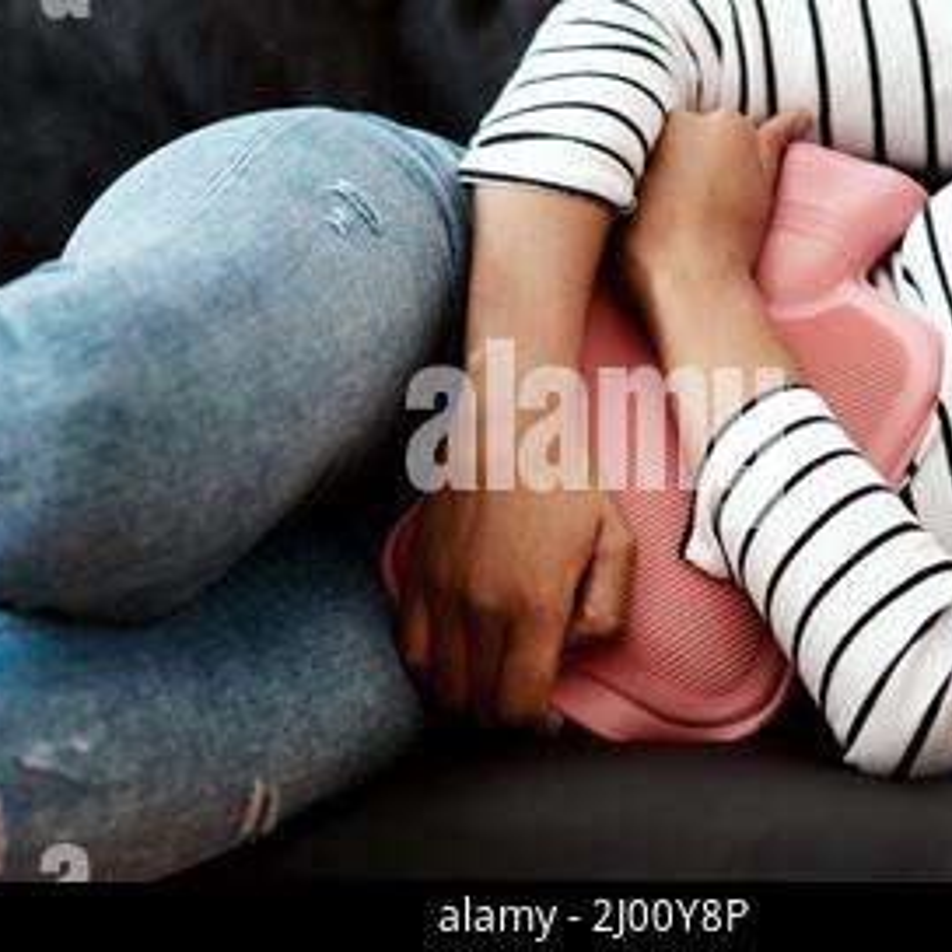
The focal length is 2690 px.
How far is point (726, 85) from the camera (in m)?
1.399
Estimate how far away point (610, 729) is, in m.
1.233
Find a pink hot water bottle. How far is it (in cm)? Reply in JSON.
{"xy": [866, 390], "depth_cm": 129.0}
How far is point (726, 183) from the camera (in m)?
1.320
